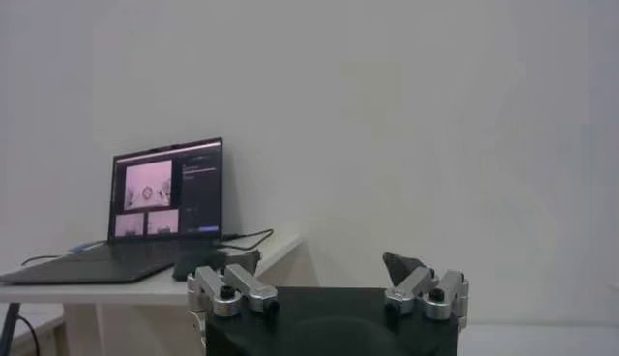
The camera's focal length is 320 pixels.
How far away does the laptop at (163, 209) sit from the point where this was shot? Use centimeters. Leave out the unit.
81.0
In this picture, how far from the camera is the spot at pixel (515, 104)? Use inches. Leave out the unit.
24.1
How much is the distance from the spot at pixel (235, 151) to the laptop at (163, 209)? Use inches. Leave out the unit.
9.3
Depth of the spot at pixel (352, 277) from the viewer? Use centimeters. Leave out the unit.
71.4
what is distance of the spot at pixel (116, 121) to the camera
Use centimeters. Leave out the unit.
91.8
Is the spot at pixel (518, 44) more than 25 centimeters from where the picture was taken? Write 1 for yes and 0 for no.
1
